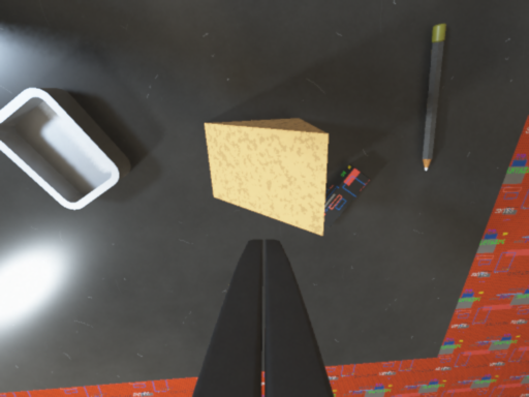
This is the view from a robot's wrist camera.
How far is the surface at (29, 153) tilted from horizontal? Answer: 89°.
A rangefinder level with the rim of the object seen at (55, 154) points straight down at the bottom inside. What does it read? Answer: 2.1 cm.
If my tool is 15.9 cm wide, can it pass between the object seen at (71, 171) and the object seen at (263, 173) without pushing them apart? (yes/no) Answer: No.
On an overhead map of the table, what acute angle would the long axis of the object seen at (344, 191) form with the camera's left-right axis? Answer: 55°.
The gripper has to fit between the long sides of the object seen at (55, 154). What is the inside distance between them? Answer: 5.1 cm.
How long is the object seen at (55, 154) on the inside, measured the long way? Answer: 7.8 cm.
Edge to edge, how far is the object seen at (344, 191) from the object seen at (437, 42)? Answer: 5.8 cm.
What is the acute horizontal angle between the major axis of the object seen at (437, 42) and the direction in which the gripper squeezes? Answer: 81°.
